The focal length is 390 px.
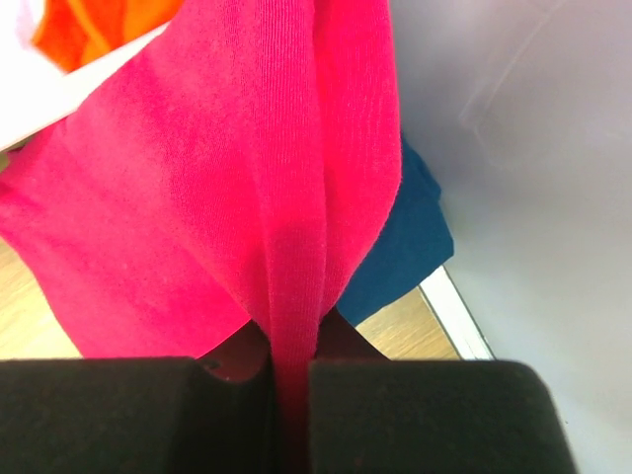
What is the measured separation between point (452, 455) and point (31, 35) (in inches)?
8.62

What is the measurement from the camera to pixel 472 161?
0.227m

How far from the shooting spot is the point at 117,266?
0.188 metres

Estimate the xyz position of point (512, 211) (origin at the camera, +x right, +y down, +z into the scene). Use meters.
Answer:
(0.111, -0.016, 0.222)

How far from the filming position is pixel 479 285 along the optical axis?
0.302 m

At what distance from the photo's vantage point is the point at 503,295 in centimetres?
28.0

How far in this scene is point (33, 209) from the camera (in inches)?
7.49

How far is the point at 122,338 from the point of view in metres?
0.201

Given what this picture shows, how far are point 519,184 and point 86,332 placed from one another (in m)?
0.243

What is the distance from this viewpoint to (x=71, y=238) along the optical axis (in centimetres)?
19.0

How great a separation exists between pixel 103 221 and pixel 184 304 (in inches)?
2.14

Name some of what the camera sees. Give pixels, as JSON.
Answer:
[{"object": "magenta t-shirt", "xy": [197, 178]}]

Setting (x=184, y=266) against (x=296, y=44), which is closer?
(x=296, y=44)

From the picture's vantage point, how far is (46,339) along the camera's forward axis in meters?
0.264

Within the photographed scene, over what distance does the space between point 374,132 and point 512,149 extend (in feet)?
0.411

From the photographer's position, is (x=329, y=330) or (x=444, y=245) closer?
(x=329, y=330)

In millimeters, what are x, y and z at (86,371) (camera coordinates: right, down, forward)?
(-21, 12, 34)

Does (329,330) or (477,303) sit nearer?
(329,330)
